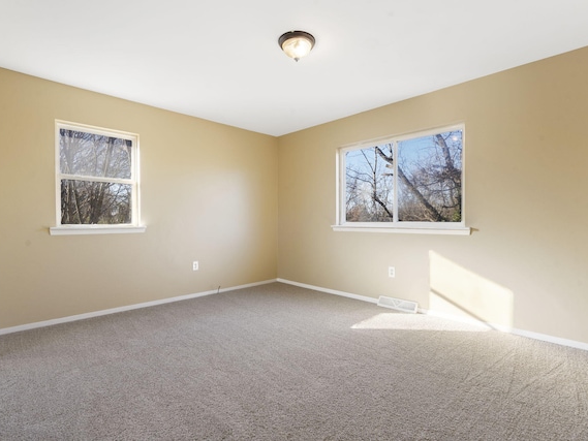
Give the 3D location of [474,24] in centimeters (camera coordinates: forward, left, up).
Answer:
(233, -128, 140)

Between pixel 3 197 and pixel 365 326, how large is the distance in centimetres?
358

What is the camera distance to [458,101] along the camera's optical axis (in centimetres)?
334

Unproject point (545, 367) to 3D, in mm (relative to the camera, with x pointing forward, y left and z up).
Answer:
(2335, -1784, -1044)

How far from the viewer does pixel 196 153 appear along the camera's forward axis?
4317 mm

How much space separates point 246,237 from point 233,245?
272 mm

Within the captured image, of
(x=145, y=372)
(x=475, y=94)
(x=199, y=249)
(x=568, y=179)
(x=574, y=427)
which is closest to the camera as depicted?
(x=574, y=427)

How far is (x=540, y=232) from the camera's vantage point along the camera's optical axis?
2858mm

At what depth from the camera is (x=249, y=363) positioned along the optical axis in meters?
2.37

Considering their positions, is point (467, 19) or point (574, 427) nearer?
point (574, 427)

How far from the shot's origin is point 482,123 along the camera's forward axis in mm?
3192

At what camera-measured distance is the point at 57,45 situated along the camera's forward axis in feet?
8.36

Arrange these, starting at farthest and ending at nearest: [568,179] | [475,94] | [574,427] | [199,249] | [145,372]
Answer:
[199,249], [475,94], [568,179], [145,372], [574,427]

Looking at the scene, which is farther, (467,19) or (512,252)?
(512,252)

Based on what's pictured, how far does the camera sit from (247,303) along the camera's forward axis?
4.01 m

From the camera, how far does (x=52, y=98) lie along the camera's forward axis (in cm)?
317

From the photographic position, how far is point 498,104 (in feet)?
10.1

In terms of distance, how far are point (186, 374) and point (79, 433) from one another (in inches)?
27.3

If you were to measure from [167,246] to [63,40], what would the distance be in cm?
232

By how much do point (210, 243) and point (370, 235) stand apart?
2160 mm

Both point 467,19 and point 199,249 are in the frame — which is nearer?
point 467,19

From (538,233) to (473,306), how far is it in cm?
91

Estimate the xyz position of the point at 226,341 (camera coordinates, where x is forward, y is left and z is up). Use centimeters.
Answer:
(279, 58, -105)
